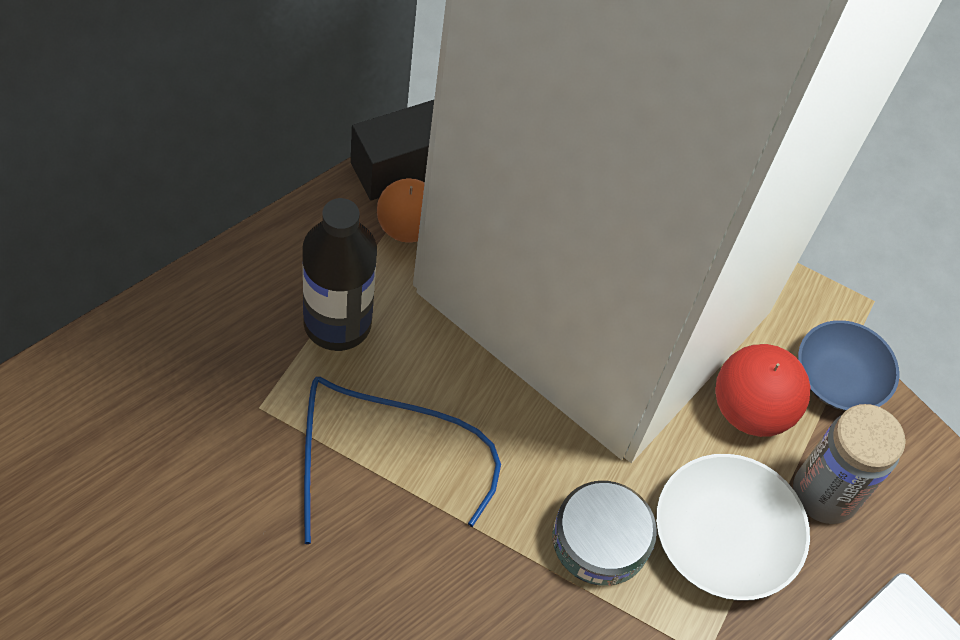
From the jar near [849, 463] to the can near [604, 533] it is 0.21 meters.
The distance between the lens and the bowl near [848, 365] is 1.33 meters.
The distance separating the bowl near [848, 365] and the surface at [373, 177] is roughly 0.48 meters.
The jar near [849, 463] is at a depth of 1.16 meters.
